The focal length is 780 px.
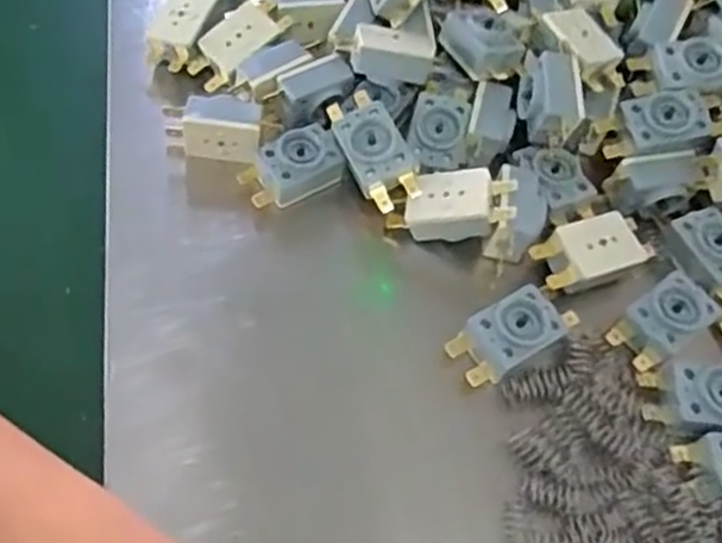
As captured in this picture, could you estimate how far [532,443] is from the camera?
320 mm

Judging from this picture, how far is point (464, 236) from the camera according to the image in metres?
0.364

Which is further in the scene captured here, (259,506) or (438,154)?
(438,154)

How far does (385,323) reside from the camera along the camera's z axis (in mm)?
350

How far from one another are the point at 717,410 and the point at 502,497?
9.4 centimetres

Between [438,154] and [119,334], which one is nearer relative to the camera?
[119,334]

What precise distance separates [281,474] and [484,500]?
8.1 centimetres

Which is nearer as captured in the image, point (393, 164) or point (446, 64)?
point (393, 164)

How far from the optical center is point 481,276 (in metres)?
0.376

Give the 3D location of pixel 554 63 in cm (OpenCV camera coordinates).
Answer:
(9.2, -10.0, 38.0)

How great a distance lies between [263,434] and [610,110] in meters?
0.233

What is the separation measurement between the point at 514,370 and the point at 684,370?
0.070 meters

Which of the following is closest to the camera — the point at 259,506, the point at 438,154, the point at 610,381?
the point at 259,506

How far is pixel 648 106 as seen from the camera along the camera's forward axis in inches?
15.13

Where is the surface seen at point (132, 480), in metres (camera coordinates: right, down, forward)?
(-0.089, 0.082, 0.301)

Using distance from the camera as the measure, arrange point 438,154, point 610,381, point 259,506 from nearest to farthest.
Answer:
point 259,506
point 610,381
point 438,154

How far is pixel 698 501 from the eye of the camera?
1.034 ft

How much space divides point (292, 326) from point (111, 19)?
219 mm

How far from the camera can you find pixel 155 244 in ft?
1.181

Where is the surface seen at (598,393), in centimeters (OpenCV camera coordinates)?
(9.8, 5.1, 33.8)

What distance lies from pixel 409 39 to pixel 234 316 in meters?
0.162

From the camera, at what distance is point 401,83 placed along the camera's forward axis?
39.2 centimetres

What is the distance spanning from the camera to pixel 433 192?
0.362 metres
